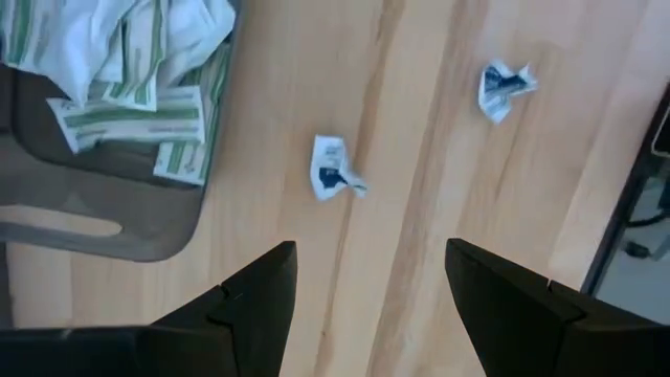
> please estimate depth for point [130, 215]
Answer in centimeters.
Roughly 22.9 centimeters from the viewpoint.
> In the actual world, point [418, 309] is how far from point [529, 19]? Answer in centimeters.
Approximately 23.1 centimeters.
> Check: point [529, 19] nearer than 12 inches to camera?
Yep.
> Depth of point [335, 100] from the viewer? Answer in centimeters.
Point [335, 100] sits about 22.4 centimeters away.
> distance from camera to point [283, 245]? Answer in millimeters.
Point [283, 245] sits about 101 millimeters away.
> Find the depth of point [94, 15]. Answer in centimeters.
Point [94, 15] sits about 17.2 centimeters away.
